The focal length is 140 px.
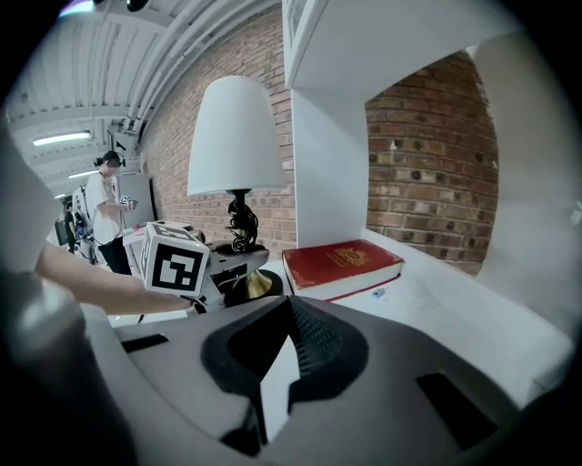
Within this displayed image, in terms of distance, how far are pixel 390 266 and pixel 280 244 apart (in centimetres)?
54.9

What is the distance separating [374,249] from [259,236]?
0.61 metres

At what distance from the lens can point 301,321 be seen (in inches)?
3.32

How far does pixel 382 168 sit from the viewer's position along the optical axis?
0.43 metres

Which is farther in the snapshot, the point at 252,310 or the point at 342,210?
the point at 342,210

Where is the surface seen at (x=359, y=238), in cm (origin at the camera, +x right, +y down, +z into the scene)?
(22.6, 2.5, 43.1)

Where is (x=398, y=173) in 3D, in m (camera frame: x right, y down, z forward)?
(0.395, -0.212, 0.412)

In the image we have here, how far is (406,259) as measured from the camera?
26.8 cm

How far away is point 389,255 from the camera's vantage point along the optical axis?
0.982ft

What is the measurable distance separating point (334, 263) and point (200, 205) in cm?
113.2

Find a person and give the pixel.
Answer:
[111, 210]

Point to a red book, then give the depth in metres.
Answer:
(342,267), 0.276 metres

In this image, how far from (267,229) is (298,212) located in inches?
16.05

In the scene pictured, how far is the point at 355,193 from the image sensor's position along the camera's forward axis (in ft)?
1.27

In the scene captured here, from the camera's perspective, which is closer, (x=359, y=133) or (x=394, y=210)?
(x=359, y=133)

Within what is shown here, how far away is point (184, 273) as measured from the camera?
0.13m

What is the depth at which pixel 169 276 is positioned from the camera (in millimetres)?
119

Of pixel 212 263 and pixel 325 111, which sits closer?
pixel 212 263

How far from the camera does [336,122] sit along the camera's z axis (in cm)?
32.0
